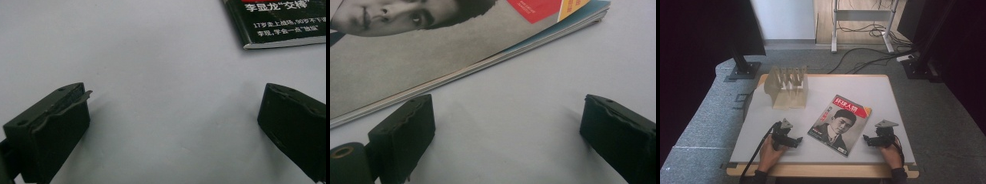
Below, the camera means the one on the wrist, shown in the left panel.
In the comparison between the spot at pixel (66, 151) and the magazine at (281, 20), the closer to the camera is the spot at pixel (66, 151).
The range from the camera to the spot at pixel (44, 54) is 11.3 centimeters.
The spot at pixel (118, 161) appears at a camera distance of 8.8 centimeters.
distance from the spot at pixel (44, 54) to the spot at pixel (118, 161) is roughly 8.5 centimeters
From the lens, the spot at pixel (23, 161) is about 5.4 centimeters away.
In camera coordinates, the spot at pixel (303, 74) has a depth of 11.0 centimeters.
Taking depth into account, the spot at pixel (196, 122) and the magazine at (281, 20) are 9.7 centimeters apart.
